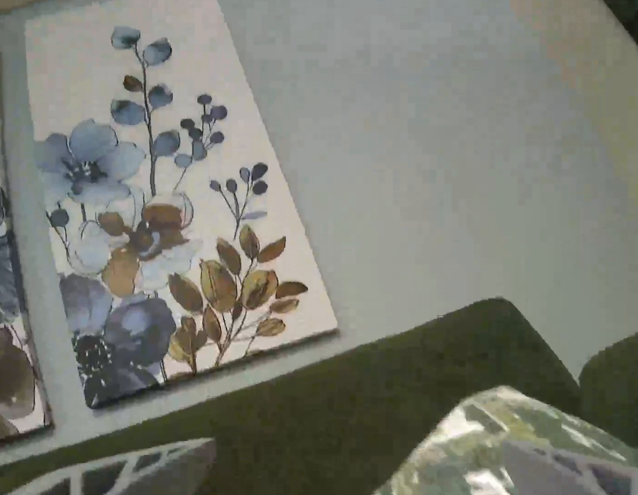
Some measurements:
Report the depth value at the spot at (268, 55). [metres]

1.47

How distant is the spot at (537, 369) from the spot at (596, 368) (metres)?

0.16

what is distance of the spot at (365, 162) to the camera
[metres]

1.36

